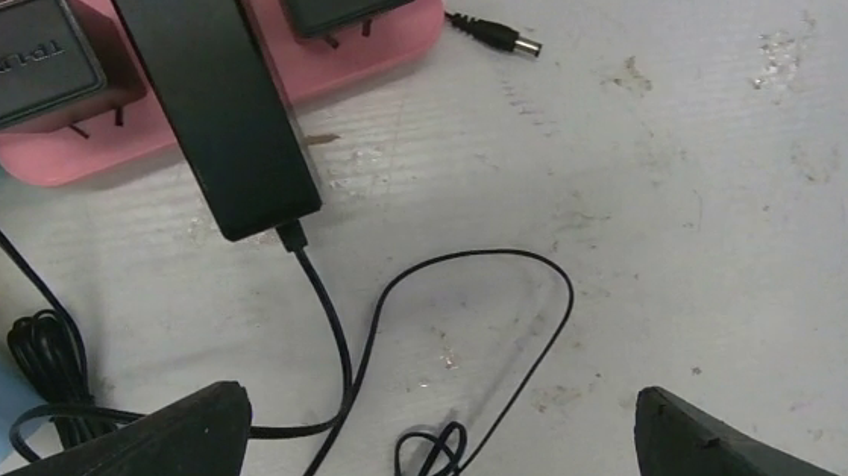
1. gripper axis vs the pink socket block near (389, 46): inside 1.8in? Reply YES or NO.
YES.
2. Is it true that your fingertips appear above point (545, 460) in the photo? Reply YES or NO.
YES.
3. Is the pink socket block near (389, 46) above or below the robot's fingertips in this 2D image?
Above.
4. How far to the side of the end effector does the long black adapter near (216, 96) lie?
2.4in to the left.
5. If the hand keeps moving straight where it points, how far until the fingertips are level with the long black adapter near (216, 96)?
2.8in.
